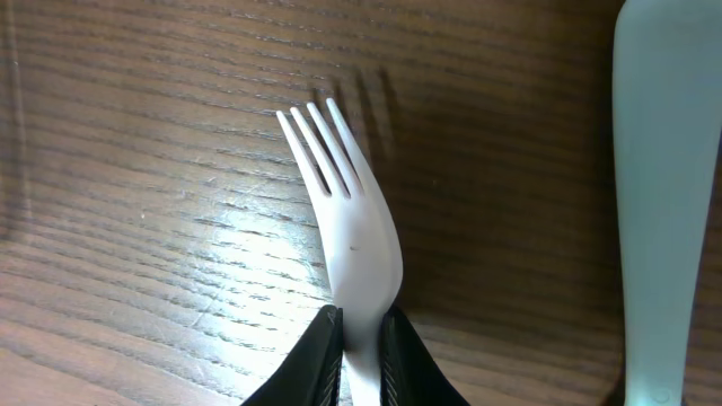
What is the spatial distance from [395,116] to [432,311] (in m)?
0.056

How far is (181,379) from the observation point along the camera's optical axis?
0.394 feet

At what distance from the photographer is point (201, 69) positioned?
0.096m

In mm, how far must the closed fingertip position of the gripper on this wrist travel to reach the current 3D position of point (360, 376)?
22

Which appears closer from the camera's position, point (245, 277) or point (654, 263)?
point (654, 263)

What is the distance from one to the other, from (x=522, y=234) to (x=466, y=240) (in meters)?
0.015

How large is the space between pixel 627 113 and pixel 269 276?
0.327ft

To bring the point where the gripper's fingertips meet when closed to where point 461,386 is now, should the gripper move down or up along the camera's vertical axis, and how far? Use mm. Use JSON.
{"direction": "down", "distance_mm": 21}

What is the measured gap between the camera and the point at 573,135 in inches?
3.54

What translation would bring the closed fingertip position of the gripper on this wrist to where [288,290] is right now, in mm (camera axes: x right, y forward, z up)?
(-20, 13, 9)

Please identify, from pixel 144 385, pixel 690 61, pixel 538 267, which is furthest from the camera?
pixel 144 385

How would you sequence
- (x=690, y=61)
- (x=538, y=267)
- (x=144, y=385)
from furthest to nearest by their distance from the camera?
(x=144, y=385) → (x=538, y=267) → (x=690, y=61)

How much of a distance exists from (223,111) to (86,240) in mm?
61

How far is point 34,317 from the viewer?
12.0 cm

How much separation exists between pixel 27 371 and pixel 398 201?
141mm

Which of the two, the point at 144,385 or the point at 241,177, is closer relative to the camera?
the point at 241,177

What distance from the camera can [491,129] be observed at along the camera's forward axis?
0.092 meters

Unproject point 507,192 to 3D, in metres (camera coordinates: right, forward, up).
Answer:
(0.039, 0.095, 0.002)

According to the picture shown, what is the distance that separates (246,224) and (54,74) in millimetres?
67

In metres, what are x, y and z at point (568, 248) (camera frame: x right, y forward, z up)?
(0.056, 0.097, -0.013)

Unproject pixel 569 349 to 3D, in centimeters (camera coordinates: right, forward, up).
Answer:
(6.0, 10.3, -4.2)

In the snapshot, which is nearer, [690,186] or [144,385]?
[690,186]

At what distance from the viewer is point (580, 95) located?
8.8 centimetres

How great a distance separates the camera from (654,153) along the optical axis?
0.080m

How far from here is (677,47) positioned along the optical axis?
0.252 feet

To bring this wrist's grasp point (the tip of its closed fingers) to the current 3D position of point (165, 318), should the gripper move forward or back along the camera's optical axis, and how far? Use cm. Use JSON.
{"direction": "forward", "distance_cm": 2.0}

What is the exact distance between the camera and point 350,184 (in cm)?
9.6
